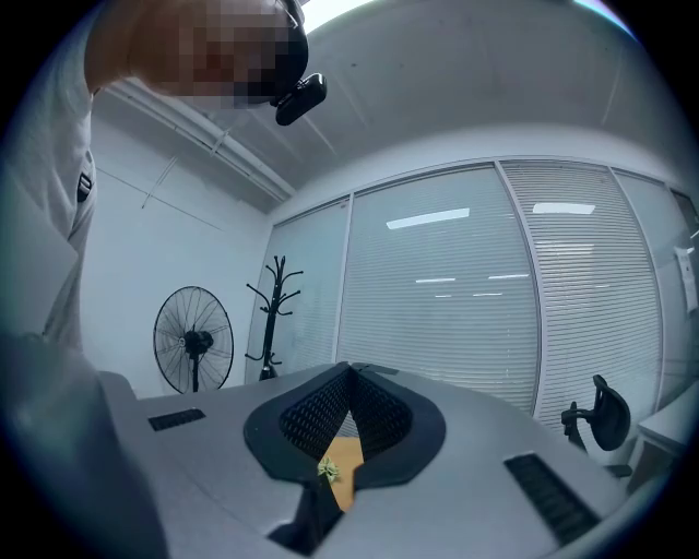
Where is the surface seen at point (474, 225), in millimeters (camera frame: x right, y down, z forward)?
(643, -292, 725)

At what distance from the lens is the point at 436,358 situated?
2.194ft

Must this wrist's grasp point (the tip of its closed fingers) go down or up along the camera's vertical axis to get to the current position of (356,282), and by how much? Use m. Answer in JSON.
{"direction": "up", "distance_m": 0.044}

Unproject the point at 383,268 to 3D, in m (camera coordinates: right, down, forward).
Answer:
(0.183, -0.073, 0.933)

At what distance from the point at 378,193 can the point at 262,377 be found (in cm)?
147.7

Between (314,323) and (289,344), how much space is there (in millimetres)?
278

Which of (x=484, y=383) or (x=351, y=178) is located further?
(x=351, y=178)

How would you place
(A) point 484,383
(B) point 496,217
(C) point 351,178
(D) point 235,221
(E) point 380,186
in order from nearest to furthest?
(A) point 484,383
(B) point 496,217
(E) point 380,186
(C) point 351,178
(D) point 235,221

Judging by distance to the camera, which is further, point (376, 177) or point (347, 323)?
point (376, 177)

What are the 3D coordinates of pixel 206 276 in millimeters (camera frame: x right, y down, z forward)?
(-1315, -37, 1206)

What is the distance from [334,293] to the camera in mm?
1054

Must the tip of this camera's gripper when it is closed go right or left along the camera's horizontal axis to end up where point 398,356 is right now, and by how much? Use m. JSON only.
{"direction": "right", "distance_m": 0.235}

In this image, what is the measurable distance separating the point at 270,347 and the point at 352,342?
521mm

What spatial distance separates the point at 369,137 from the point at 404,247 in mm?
1347

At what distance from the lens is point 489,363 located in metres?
0.543

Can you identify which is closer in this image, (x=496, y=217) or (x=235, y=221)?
(x=496, y=217)

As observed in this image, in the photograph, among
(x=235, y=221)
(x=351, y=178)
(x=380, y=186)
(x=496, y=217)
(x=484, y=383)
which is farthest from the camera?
(x=235, y=221)

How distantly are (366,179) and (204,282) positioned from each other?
5.411 feet

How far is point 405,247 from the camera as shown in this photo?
898 mm

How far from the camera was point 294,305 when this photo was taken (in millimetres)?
1206

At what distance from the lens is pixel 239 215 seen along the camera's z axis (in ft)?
5.080

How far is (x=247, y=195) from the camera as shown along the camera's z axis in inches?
64.86

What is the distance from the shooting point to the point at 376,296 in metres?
0.910

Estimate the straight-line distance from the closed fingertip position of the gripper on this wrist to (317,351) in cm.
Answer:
99.9

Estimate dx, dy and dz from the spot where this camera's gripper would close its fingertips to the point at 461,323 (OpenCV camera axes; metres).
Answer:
(0.504, 0.143, 0.550)

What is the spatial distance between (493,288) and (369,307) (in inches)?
24.79

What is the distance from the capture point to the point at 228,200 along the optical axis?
144.7 centimetres
